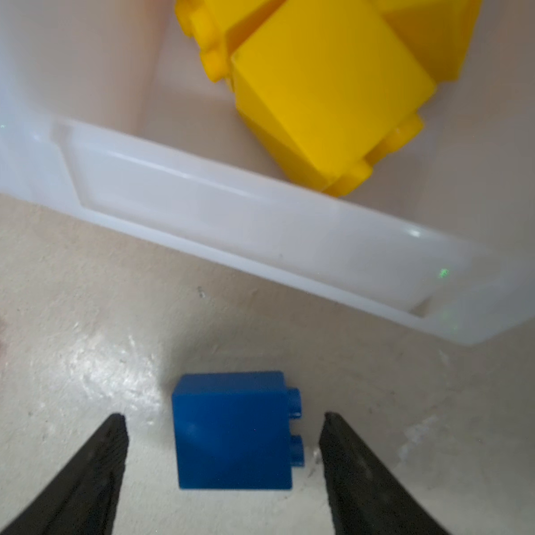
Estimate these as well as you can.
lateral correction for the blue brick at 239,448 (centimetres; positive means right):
0.6
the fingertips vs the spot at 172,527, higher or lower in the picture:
higher
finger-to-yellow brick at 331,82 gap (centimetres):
9.8
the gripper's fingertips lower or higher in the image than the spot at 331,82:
lower
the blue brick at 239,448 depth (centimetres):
10.0
